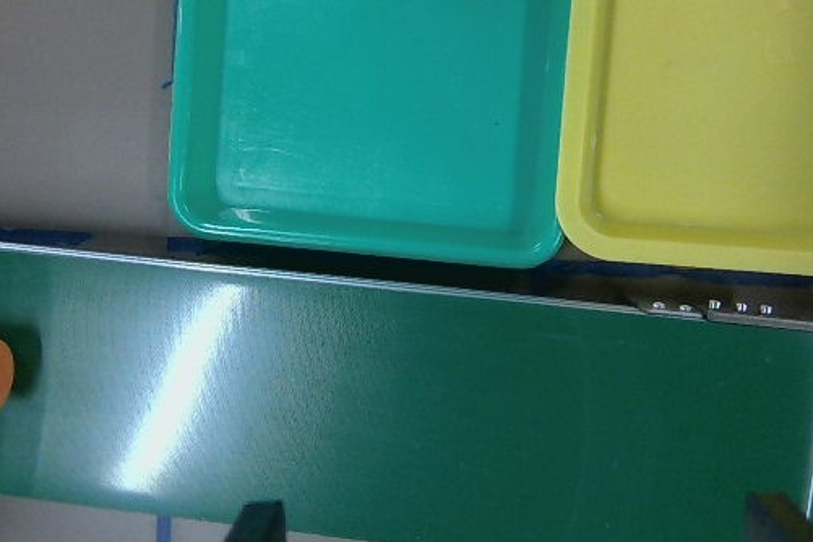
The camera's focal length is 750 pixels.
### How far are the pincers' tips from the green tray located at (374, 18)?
15.2 inches from the fingertips.

